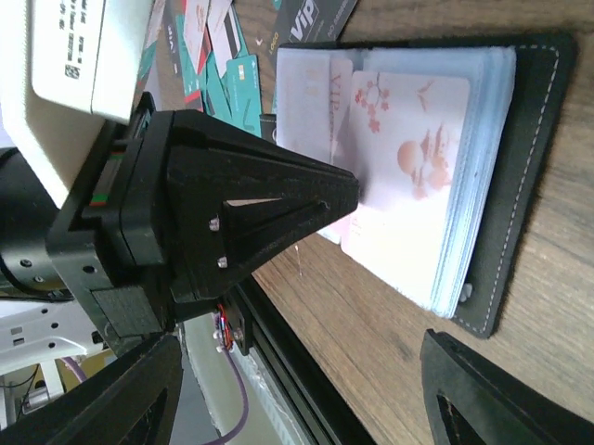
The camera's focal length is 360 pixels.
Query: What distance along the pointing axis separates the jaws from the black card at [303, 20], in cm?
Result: 15.1 cm ahead.
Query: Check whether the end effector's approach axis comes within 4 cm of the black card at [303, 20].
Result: No
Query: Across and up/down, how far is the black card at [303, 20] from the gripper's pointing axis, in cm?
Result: You'd move 0.1 cm to the right and 8.8 cm up.
